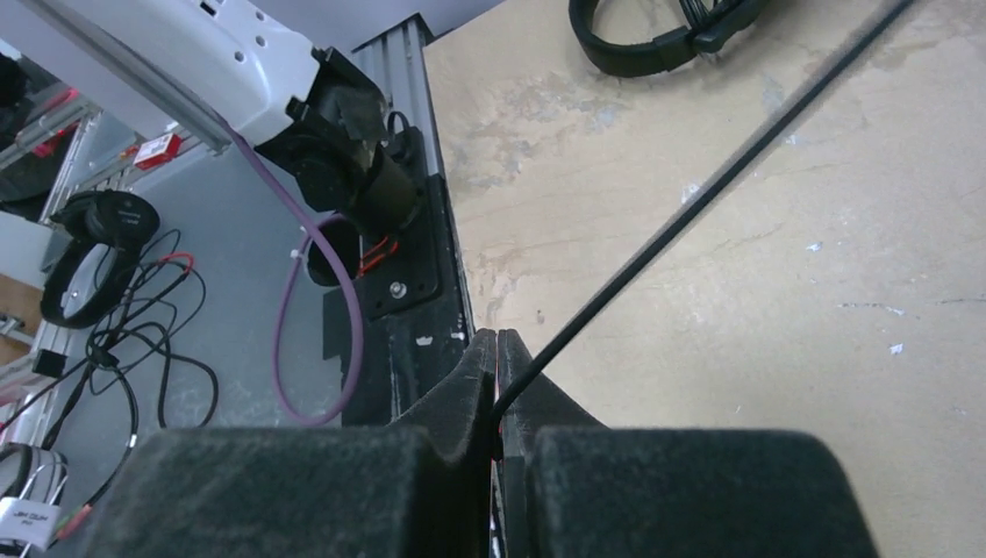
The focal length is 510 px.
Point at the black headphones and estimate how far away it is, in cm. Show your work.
Location: (107, 217)
Edge pixels: (52, 323), (120, 192)
Size in pixels = √((120 − 52)² + (323 − 192)²) = 148 px
Physical size ≈ 18.2 cm
Depth = focal length × physical size ÷ size in pixels = 510 × 18.2 ÷ 148 = 62.7 cm
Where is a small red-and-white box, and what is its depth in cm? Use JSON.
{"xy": [158, 150], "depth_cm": 71.2}
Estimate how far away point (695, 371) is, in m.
0.30
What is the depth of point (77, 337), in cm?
59.4
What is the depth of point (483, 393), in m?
0.09
